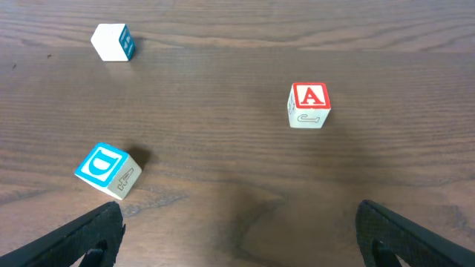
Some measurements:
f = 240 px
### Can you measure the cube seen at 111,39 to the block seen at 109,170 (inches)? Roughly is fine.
6

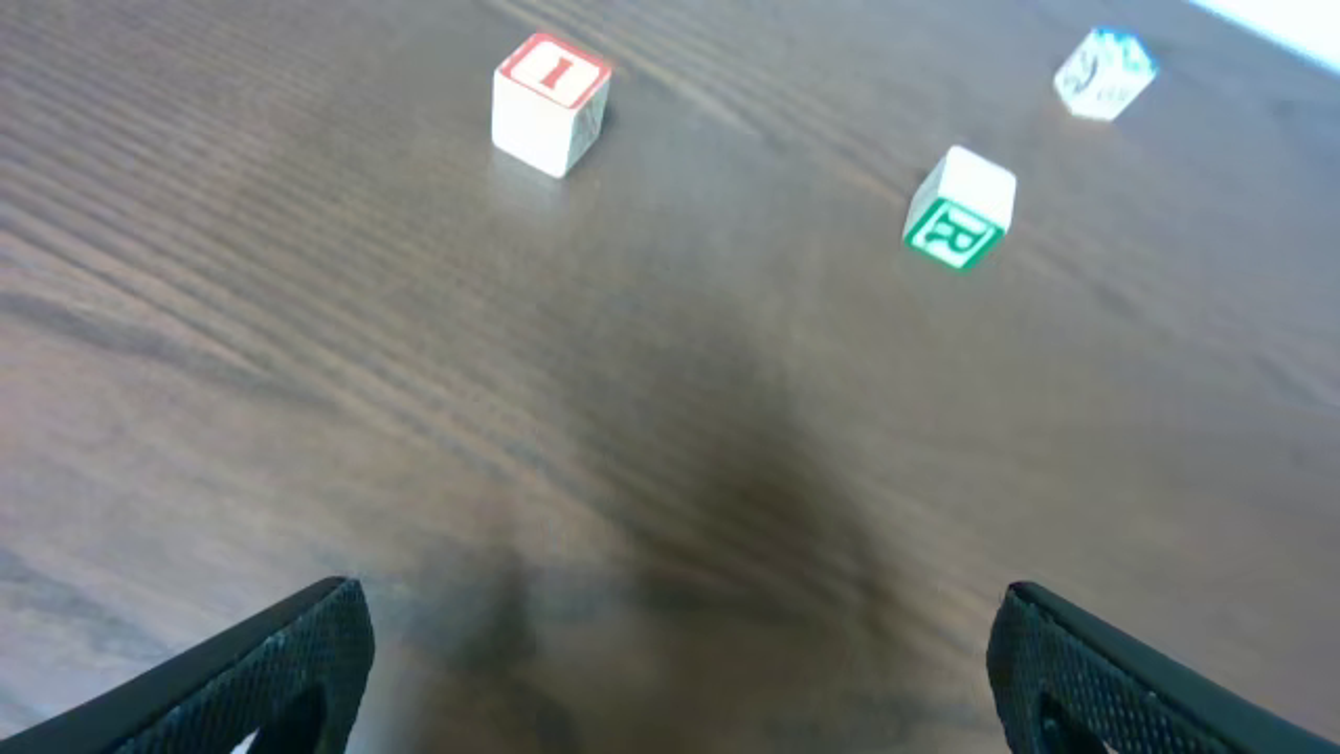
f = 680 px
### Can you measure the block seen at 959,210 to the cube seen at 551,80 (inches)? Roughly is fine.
6

